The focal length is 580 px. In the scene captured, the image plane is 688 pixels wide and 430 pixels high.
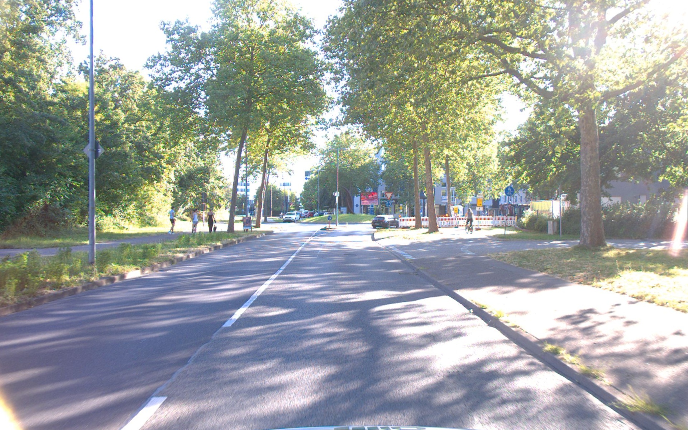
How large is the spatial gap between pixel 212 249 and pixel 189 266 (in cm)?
770

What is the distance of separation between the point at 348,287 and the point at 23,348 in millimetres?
6655

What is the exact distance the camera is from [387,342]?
6.86 metres

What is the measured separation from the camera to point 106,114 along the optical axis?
1756 inches

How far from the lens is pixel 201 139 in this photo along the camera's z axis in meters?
37.5

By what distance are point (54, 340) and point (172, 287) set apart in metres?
4.82

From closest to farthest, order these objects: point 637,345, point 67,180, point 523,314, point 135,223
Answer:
point 637,345 < point 523,314 < point 67,180 < point 135,223

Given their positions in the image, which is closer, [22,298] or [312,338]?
[312,338]

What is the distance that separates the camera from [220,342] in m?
6.58

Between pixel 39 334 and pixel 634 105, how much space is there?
3114 cm

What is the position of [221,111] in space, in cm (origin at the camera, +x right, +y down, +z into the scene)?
(-736, -549, 3331)

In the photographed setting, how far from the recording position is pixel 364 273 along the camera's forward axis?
15.2m

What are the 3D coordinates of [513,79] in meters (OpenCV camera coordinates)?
(7.03, -5.41, 24.77)

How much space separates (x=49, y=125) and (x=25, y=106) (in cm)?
155

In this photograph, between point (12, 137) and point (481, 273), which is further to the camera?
point (12, 137)

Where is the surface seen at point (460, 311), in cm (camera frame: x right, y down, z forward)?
(180, 155, 939)

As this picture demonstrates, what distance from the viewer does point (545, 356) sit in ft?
21.2

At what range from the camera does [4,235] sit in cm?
2738

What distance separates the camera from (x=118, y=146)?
146ft

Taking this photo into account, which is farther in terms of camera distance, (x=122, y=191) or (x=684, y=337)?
(x=122, y=191)

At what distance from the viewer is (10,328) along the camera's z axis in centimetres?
751

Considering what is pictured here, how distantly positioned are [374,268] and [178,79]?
2383cm

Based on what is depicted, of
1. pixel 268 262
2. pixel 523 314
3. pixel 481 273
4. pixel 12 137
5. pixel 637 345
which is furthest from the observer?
pixel 12 137
